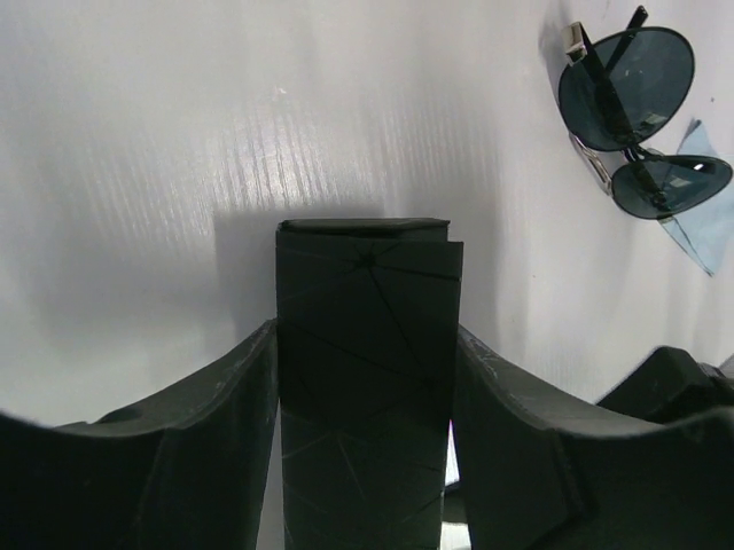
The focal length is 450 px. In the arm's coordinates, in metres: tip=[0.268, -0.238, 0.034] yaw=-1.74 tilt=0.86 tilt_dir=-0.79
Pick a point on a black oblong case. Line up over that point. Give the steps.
Black oblong case: at (367, 288)
Where the gripper would land: (365, 331)
Error right in the picture ≈ -0.006 m
Error up in the picture ≈ 0.018 m
Picture right, in the arm's axes = (cos(yaw), sin(yaw)) = (cos(-1.74), sin(-1.74)) = (-0.168, -0.986)
Picture up, in the arm's axes = (-sin(yaw), cos(yaw)) = (0.986, -0.168)
Move = error right * picture right + error up * picture up = -0.006 * (-0.168, -0.986) + 0.018 * (0.986, -0.168) = (0.019, 0.003) m
New position = tip + move = (0.268, -0.238) + (0.019, 0.003) = (0.287, -0.235) m
Distance to move = sqrt(0.019^2 + 0.003^2) = 0.019 m
Lined up already (within 0.02 m)? 0.019 < 0.02, so yes
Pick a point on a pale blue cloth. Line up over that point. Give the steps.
Pale blue cloth: at (702, 228)
Where the gripper would land: (365, 331)
Error right in the picture ≈ 0.324 m
Error up in the picture ≈ 0.010 m
Picture right, in the arm's axes = (cos(yaw), sin(yaw)) = (cos(-1.74), sin(-1.74)) = (-0.168, -0.986)
Picture up, in the arm's axes = (-sin(yaw), cos(yaw)) = (0.986, -0.168)
Move = error right * picture right + error up * picture up = 0.324 * (-0.168, -0.986) + 0.010 * (0.986, -0.168) = (-0.045, -0.321) m
New position = tip + move = (0.268, -0.238) + (-0.045, -0.321) = (0.223, -0.559) m
Distance to move = sqrt((-0.045)^2 + (-0.321)^2) = 0.324 m
Lined up already (within 0.02 m)? 0.324 >= 0.02, so no
